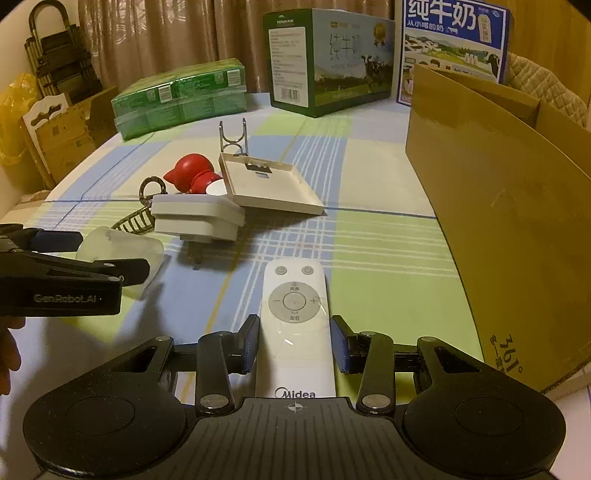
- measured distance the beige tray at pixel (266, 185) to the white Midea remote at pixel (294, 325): 0.15m
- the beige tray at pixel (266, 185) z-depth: 0.25m
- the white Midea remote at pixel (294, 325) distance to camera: 0.14m
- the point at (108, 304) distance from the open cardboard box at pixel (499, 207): 0.22m
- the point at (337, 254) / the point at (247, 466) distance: 0.19m
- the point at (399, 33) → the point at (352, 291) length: 0.60m
